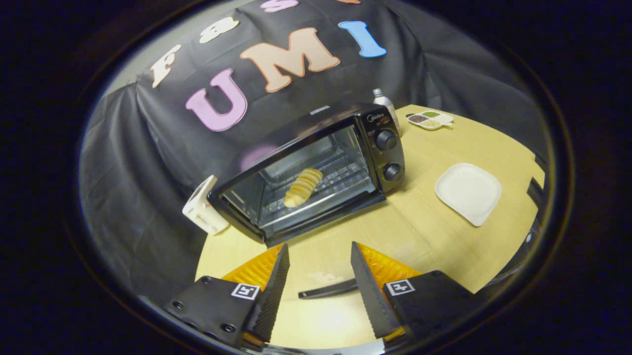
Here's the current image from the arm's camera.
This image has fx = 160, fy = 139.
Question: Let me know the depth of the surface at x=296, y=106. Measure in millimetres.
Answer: Looks like 618 millimetres.

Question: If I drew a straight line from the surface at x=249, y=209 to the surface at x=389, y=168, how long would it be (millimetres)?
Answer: About 281 millimetres.

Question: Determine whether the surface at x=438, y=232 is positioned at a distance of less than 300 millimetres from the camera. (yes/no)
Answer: yes

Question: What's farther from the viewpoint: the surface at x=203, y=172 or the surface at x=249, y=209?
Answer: The surface at x=203, y=172, by depth.

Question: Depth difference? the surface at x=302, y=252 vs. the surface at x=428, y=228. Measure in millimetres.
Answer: Around 73 millimetres, I think.

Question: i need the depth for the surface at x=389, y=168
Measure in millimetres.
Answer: The camera is 264 millimetres from the surface at x=389, y=168.

